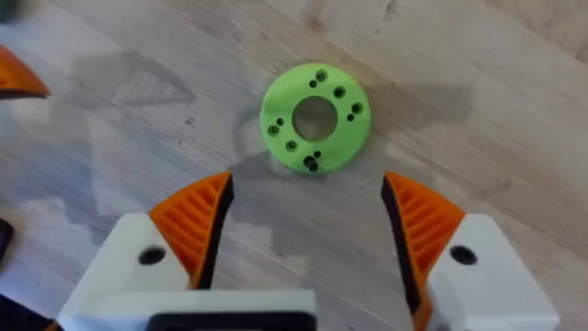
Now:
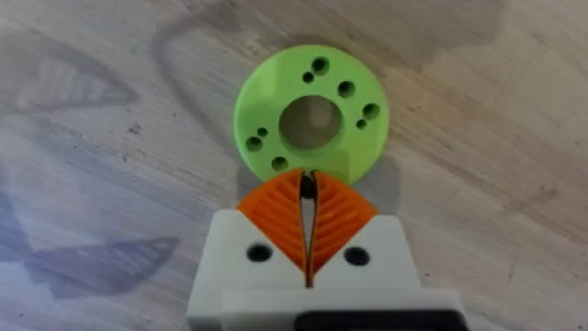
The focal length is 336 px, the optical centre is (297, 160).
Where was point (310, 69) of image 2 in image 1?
[314, 78]
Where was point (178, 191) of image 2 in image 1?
[215, 170]
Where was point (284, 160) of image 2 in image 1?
[294, 143]
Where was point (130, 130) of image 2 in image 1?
[186, 121]
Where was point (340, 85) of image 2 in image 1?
[335, 89]
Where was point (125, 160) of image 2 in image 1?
[179, 144]
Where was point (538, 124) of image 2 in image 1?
[486, 127]
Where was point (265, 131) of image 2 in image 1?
[282, 121]
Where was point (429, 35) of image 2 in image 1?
[398, 60]
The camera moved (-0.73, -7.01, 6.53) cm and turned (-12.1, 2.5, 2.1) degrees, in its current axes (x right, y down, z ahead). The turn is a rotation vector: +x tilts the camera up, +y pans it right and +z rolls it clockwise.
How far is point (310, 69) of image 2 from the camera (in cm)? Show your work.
In image 1: (314, 78)
Lens distortion: small
With the camera's turn undone = (314, 78) rotated by (12.1, -2.5, -2.1) degrees = (295, -3)
Shift in y = -3 - 69 = -72 px
Pixels from centre = -3 - 160 = -163 px
Depth = (focal length × move down - pixels from centre × move ahead) / shift = (336 × (-7.01) - (-163) × 6.53) / (-72) = (-2355.36 - (-1064.39)) / (-72) = -1290.97 / (-72) = 17.9 cm
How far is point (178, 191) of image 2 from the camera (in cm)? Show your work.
In image 1: (215, 170)
Lens distortion: small
With the camera's turn undone = (215, 170) rotated by (12.1, -2.5, -2.1) degrees = (197, 101)
Shift in y = 101 - 191 = -90 px
Pixels from centre = 101 - 160 = -59 px
Depth = (focal length × move down - pixels from centre × move ahead) / shift = (336 × (-7.01) - (-59) × 6.53) / (-90) = (-2355.36 - (-385.27)) / (-90) = -1970.09 / (-90) = 21.9 cm
